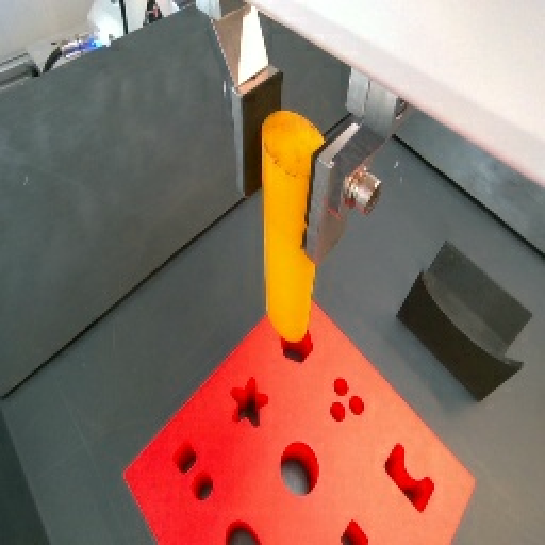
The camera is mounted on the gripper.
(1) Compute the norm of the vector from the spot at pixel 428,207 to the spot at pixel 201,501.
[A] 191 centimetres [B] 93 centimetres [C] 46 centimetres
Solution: [C] 46 centimetres
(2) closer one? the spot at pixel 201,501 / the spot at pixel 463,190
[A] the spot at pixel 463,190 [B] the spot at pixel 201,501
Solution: [B] the spot at pixel 201,501
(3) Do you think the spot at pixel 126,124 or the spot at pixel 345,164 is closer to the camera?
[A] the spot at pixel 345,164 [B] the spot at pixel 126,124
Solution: [A] the spot at pixel 345,164
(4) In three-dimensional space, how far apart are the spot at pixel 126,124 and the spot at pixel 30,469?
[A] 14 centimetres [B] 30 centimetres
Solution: [B] 30 centimetres
